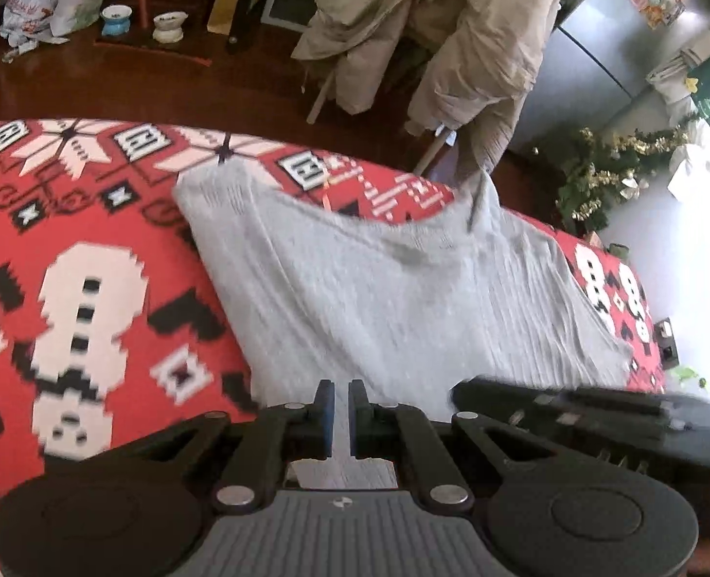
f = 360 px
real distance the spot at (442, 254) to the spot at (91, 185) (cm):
25.2
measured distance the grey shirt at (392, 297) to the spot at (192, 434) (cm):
16.3
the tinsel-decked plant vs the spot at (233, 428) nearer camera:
spot at (233, 428)
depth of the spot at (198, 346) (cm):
18.2
